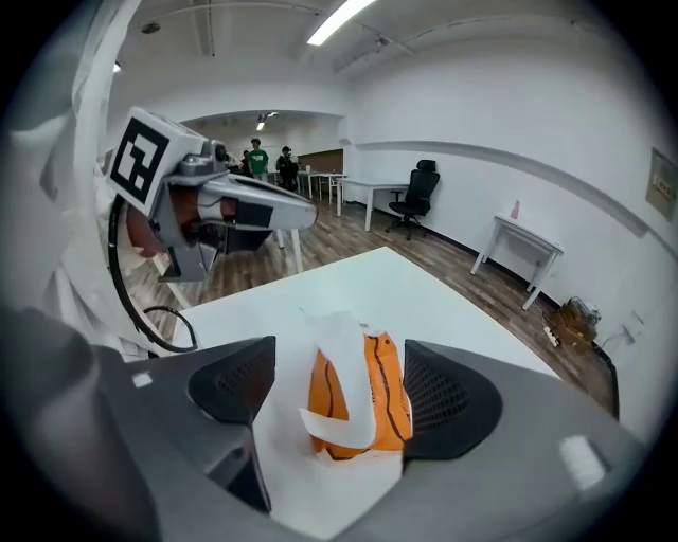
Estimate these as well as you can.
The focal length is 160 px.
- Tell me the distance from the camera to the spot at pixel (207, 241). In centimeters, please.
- 13 cm
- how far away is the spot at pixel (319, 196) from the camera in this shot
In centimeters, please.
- 436 cm
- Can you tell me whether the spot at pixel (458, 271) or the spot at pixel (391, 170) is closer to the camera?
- the spot at pixel (458, 271)
